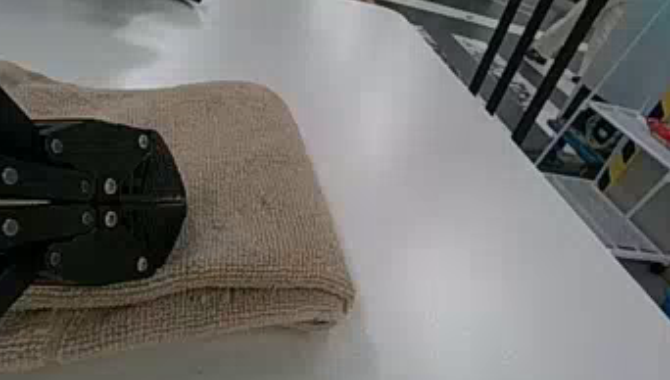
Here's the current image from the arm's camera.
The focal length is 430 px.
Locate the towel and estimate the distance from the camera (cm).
247,181, 22.5 centimeters

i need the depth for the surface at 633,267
180.3 centimeters

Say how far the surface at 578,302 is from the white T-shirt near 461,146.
I'd need a view that shows the white T-shirt, and this one doesn't.

